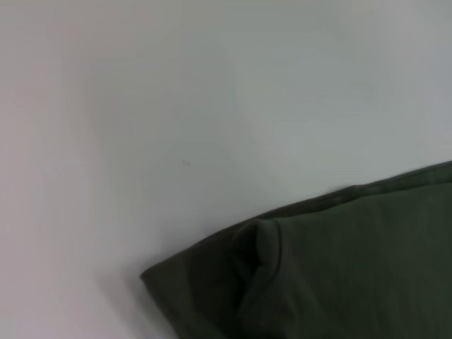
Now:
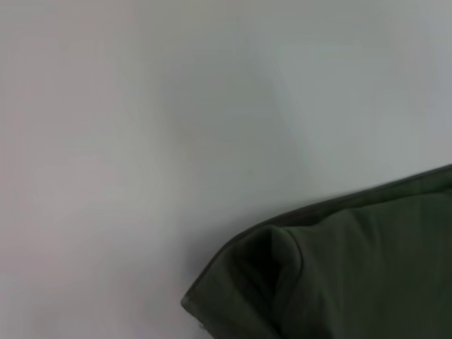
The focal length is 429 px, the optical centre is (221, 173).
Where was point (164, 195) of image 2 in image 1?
[72, 192]
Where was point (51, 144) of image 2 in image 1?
out of view
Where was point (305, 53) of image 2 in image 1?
[254, 39]
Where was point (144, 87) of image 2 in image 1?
[53, 59]
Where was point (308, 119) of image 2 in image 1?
[259, 109]
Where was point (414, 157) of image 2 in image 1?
[377, 156]
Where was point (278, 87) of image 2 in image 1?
[224, 72]
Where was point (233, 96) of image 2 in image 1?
[169, 78]
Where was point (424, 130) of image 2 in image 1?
[385, 127]
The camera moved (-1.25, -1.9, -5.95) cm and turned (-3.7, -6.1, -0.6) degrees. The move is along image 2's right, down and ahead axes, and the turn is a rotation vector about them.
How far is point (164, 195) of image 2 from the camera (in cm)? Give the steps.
Match in image 1: (72, 192)
Lens distortion: small
With the camera's turn undone = (72, 192) rotated by (3.7, 6.1, 0.6) degrees = (122, 163)
Parallax in x = 122 - 164 = -42 px
Pixels from centre = 122 - 221 = -99 px
Depth = (focal length · move right - pixels from centre · move ahead) / parallax = (429 · (-1.25) - (-99) · (-5.95)) / (-42) = (-536.25 - 589.05) / (-42) = -1125.3 / (-42) = 26.8 cm
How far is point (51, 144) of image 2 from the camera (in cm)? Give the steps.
Match in image 1: out of view, so can't triangulate
Estimated depth ≈ 26.5 cm
